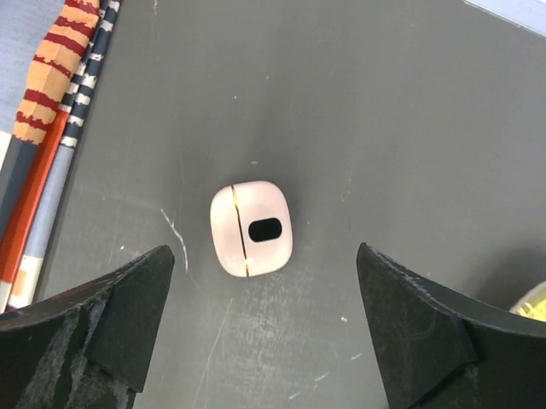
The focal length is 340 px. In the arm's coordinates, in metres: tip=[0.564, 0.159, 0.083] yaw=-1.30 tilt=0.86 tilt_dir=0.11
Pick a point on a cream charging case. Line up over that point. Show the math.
Cream charging case: pixel (251, 226)
Where the gripper would land: (253, 242)
Error right in the picture: about -0.002 m
Error up in the picture: about 0.009 m
Picture right, in the arm's axes = (cos(yaw), sin(yaw)) = (cos(-1.30), sin(-1.30)) = (0.267, -0.964)
Picture up, in the arm's axes = (-sin(yaw), cos(yaw)) = (0.964, 0.267)
Move = error right * picture right + error up * picture up = -0.002 * (0.267, -0.964) + 0.009 * (0.964, 0.267) = (0.008, 0.004) m
Goal = tip + move = (0.564, 0.159) + (0.008, 0.004) = (0.572, 0.163) m
Distance to move = sqrt(0.008^2 + 0.004^2) = 0.009 m
Lined up to begin with (within 0.02 m)? 0.009 < 0.02, so yes
